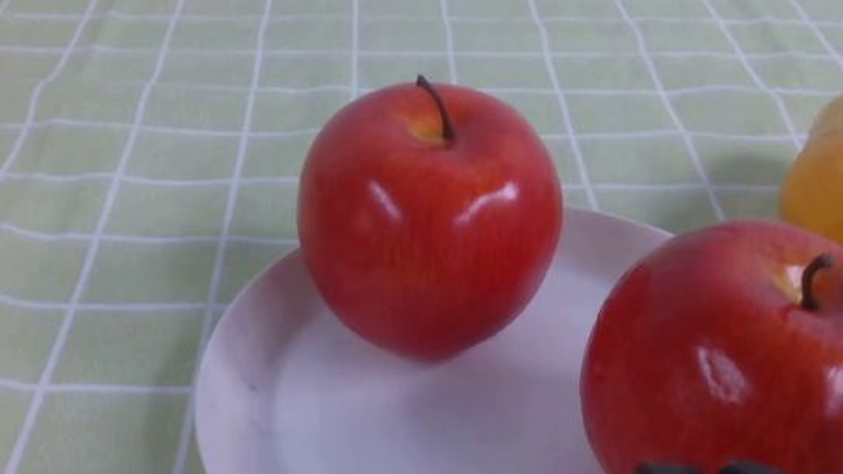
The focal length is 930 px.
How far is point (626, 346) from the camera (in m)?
0.224
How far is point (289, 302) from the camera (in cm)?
31.1
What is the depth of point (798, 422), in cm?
19.5
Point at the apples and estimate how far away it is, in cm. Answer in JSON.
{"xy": [428, 214], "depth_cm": 25.4}
